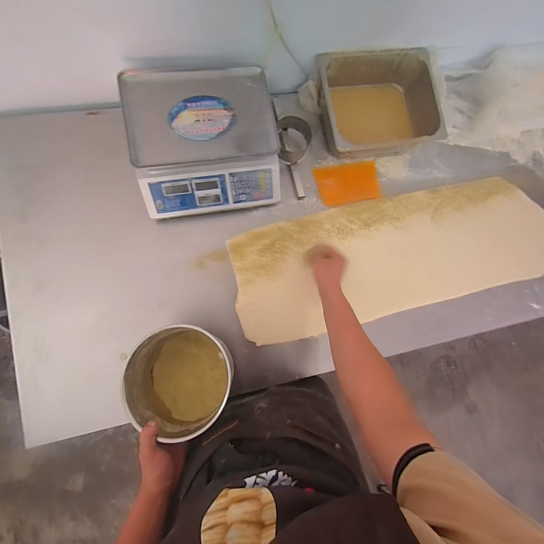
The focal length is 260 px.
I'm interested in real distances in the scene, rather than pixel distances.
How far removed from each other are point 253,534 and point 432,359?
1693 mm

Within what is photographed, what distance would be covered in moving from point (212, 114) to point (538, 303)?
3.589 feet

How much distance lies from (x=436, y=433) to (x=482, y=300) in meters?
1.188

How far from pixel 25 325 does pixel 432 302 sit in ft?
3.563

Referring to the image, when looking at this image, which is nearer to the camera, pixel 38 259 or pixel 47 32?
pixel 38 259

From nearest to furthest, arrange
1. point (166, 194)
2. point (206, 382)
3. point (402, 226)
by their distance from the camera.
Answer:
point (206, 382)
point (166, 194)
point (402, 226)

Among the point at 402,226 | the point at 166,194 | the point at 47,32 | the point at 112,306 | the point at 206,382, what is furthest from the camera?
the point at 47,32

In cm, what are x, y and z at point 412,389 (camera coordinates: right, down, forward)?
(84.6, 70.7, 154.7)

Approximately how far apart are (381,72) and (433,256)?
0.576m

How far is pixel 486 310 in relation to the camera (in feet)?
2.506

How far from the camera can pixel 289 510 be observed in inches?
11.64

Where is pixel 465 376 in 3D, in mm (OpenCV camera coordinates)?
(1221, 660, 1622)

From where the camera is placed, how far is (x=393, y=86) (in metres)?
0.810

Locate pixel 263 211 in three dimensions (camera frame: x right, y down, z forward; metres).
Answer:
(-0.023, -0.170, 0.717)

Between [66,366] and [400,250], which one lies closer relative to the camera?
[66,366]

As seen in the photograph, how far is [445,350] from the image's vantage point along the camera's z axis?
1.624 metres

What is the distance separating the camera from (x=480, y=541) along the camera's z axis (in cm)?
19.7

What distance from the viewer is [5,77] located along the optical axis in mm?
1206

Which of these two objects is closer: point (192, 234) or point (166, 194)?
point (166, 194)

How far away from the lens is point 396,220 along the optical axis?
29.78 inches

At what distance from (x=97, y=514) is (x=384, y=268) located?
6.106 feet

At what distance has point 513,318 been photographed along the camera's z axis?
0.773 meters

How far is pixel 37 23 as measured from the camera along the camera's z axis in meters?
1.157
